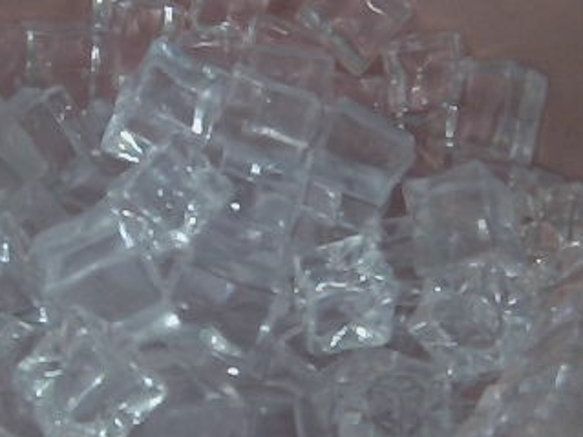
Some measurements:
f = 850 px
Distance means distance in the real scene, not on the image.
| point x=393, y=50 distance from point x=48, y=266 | 120 mm |
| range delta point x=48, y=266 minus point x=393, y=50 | -75 mm |
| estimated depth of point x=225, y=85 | 213 mm |
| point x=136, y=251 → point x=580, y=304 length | 98 mm |
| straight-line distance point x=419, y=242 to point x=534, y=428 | 51 mm |
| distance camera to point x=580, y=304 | 193 mm |
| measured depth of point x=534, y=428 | 175 mm |
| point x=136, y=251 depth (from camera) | 174 mm |
